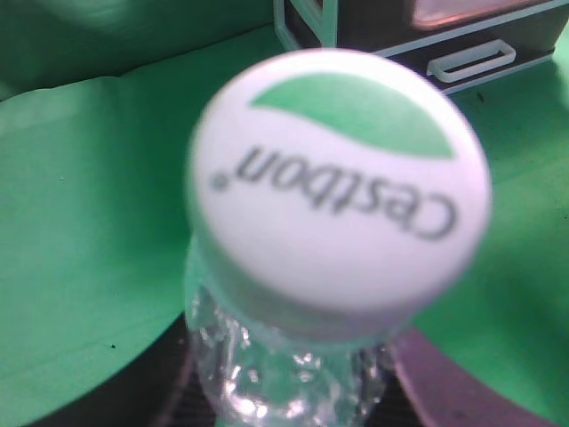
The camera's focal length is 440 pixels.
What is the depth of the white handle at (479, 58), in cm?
54.0
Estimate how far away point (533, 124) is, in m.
0.55
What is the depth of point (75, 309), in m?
0.43
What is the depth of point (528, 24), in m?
0.55
